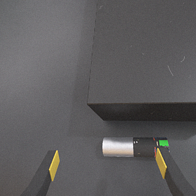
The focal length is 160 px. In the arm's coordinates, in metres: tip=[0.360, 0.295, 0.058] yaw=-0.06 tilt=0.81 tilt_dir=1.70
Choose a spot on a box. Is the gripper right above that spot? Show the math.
Box: pixel (164, 61)
Spot straight below the gripper: (121, 155)
Gap right in the picture ≈ 0.049 m
Gap up in the picture ≈ 0.077 m
Picture right, in the arm's axes = (cos(yaw), sin(yaw)) = (cos(-0.06), sin(-0.06)) = (0.998, -0.060)
Picture up, in the arm's axes = (-sin(yaw), cos(yaw)) = (0.060, 0.998)
Move = gap right × picture right + gap up × picture up = 0.049 × (0.998, -0.060) + 0.077 × (0.060, 0.998) = (0.054, 0.074) m
Goal = tip + move = (0.360, 0.295) + (0.054, 0.074) = (0.414, 0.369) m
Distance to move = √(0.054² + 0.074²) = 0.092 m
Lined up (within 0.02 m)? 0.092 ≥ 0.02, so no
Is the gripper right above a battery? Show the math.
Battery: pixel (133, 146)
Spot straight below the gripper: (121, 155)
Gap right in the picture ≈ 0.014 m
Gap up in the picture ≈ 0.009 m
Picture right, in the arm's axes = (cos(yaw), sin(yaw)) = (cos(-0.06), sin(-0.06)) = (0.998, -0.060)
Picture up, in the arm's axes = (-sin(yaw), cos(yaw)) = (0.060, 0.998)
Move = gap right × picture right + gap up × picture up = 0.014 × (0.998, -0.060) + 0.009 × (0.060, 0.998) = (0.015, 0.008) m
Goal = tip + move = (0.360, 0.295) + (0.015, 0.008) = (0.375, 0.303) m
Distance to move = √(0.015² + 0.008²) = 0.017 m
Lined up (within 0.02 m)? 0.017 < 0.02, so yes
